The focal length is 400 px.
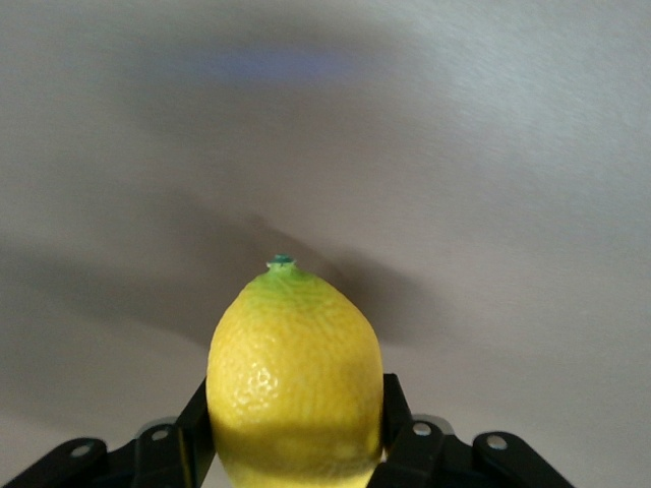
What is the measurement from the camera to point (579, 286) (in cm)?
15.6

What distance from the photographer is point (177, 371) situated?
196mm

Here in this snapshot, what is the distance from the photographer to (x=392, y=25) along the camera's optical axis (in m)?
0.125

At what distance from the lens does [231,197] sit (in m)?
0.155

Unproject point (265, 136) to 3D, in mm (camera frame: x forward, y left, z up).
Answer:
(144, 23, 40)

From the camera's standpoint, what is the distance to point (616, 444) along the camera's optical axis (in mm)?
188

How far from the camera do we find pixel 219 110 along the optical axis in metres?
0.142

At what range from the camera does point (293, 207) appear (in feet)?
0.506

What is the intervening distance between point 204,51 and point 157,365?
148mm

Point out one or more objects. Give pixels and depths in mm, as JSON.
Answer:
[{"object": "lemon", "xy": [296, 371], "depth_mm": 107}]

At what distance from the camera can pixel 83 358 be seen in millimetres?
199

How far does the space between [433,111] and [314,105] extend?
0.041 metres

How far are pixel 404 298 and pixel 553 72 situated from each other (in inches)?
3.82

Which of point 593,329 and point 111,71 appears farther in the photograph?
point 593,329

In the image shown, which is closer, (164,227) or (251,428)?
(251,428)

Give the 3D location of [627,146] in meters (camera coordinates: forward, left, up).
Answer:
(0.133, -0.102, 0.034)

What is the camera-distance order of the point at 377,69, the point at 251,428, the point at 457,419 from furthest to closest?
the point at 457,419 > the point at 377,69 > the point at 251,428

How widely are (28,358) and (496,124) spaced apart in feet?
0.806
